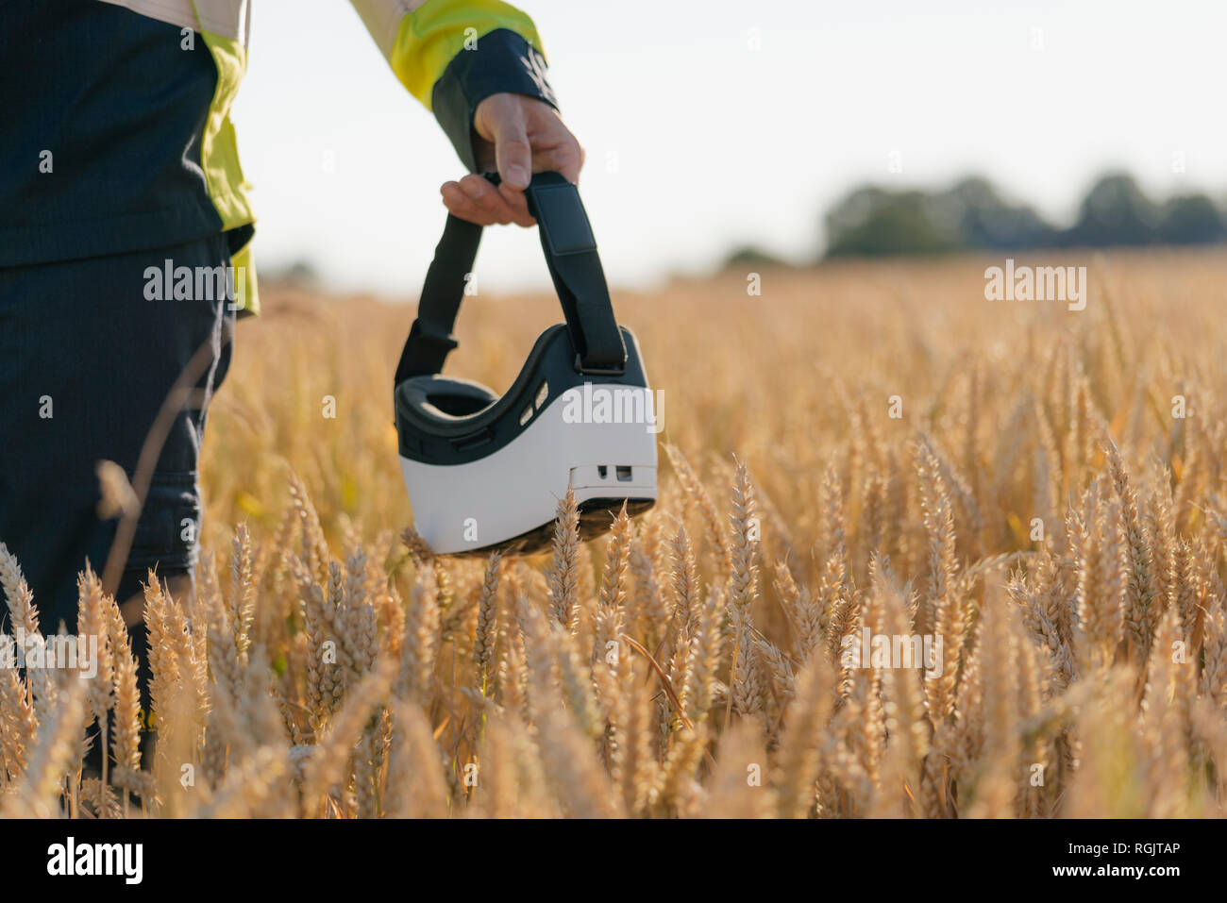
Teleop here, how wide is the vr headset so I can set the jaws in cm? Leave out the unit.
18.2
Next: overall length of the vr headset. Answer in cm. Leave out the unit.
26.6
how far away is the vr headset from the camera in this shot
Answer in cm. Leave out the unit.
98.4
